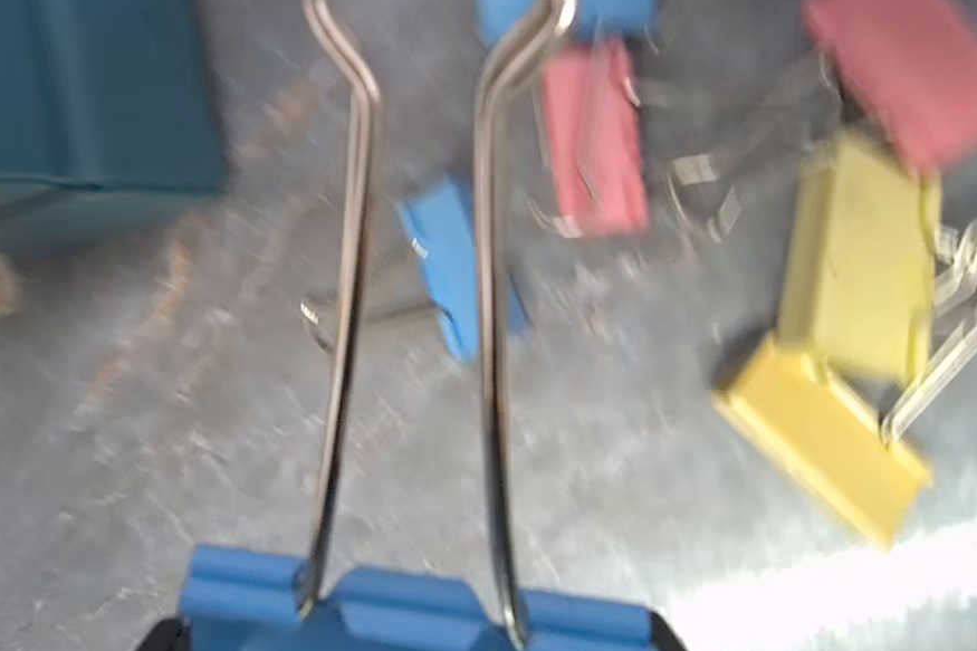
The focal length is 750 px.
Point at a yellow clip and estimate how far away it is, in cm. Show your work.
Pixel: (787, 402)
Edges: (793, 481), (865, 400)
Size in pixels = √((865 - 793)² + (481 - 400)²) = 108 px
True size ≈ 3.0 cm
Distance from the camera = focal length · true size / size in pixels = 750 · 3.0 / 108 = 20.8 cm
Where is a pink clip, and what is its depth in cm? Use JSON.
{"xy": [921, 67], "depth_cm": 19.1}
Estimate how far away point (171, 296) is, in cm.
30.9
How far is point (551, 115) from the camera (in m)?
0.228
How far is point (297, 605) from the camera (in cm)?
8.6
